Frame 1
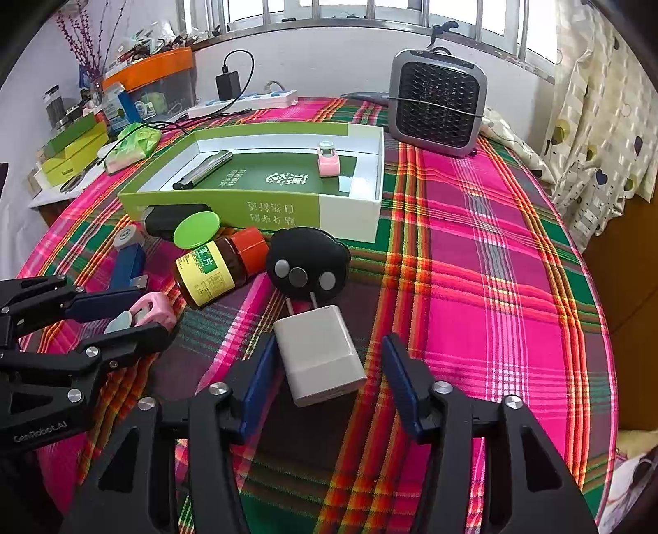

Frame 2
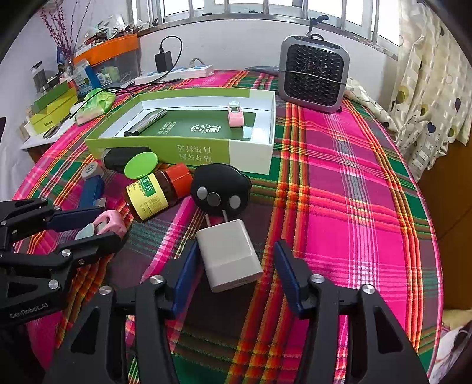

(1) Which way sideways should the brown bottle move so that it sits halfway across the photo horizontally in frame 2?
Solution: right
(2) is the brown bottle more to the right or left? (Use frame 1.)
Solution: left
